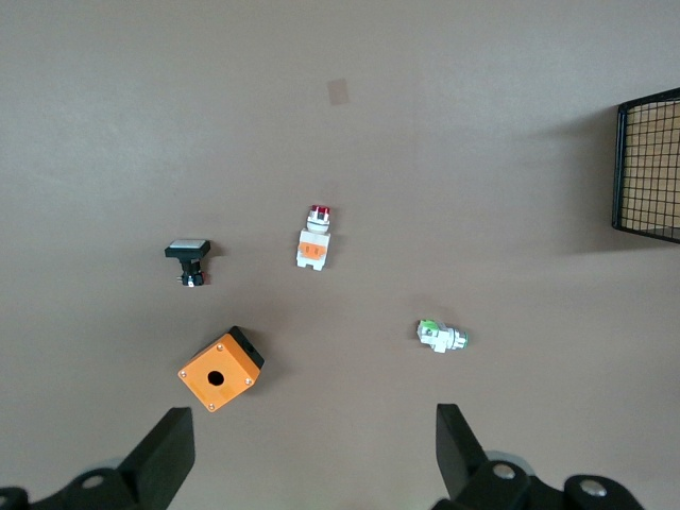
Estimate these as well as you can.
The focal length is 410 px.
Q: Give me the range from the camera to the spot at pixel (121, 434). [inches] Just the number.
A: 25.0
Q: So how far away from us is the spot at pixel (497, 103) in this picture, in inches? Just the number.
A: 20.0
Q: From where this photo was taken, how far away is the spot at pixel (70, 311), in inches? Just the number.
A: 23.2
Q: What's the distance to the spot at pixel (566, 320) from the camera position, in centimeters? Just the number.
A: 56.8
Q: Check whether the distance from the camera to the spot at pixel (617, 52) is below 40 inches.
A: yes
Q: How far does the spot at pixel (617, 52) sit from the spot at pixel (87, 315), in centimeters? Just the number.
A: 77.9
